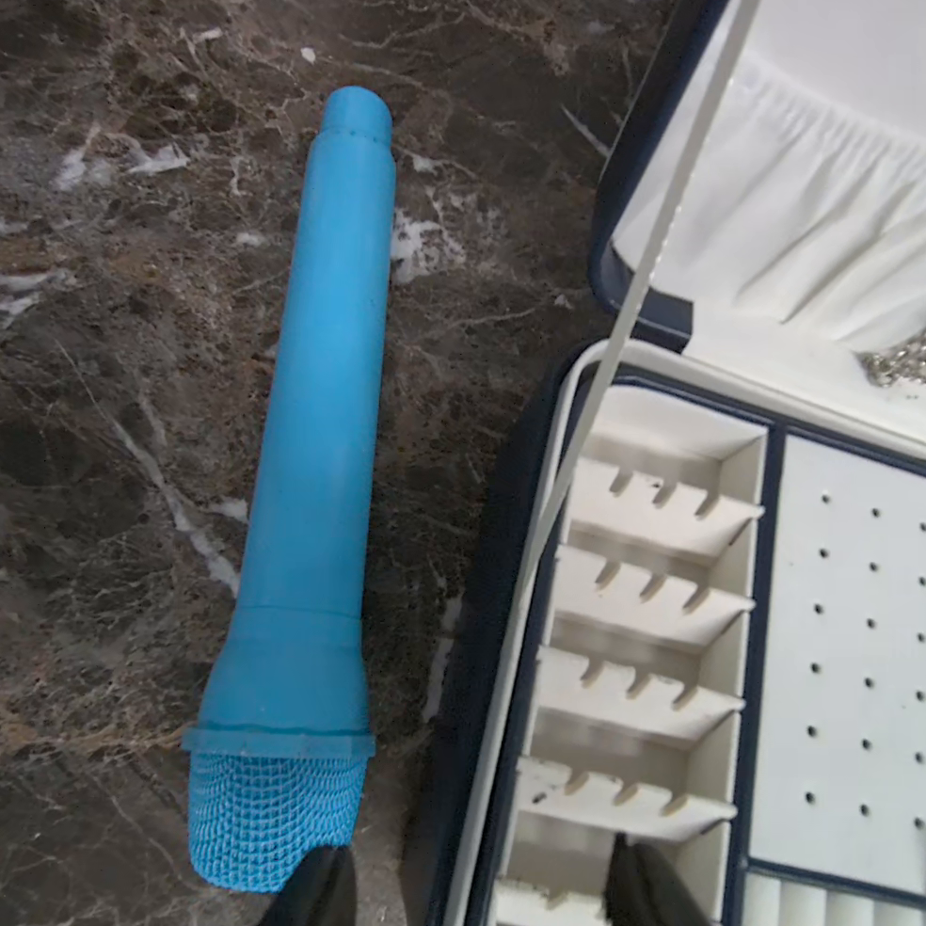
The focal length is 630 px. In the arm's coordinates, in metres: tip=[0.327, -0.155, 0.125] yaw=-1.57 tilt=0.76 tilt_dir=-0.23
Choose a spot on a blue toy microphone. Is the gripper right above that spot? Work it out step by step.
Blue toy microphone: pixel (280, 739)
Where the gripper would land: (437, 816)
Offset right in the picture ≈ -0.036 m
Offset up in the picture ≈ 0.015 m
Picture right, in the arm's axes = (cos(yaw), sin(yaw)) = (cos(-1.57), sin(-1.57)) = (0.001, -1.000)
Picture up, in the arm's axes = (-sin(yaw), cos(yaw)) = (1.000, 0.001)
Move = offset right · picture right + offset up · picture up = -0.036 · (0.001, -1.000) + 0.015 · (1.000, 0.001) = (0.015, 0.036) m
New position = tip + move = (0.327, -0.155) + (0.015, 0.036) = (0.342, -0.119) m
Distance to move = √(0.015² + 0.036²) = 0.039 m
Lined up (within 0.02 m)? 0.039 ≥ 0.02, so no
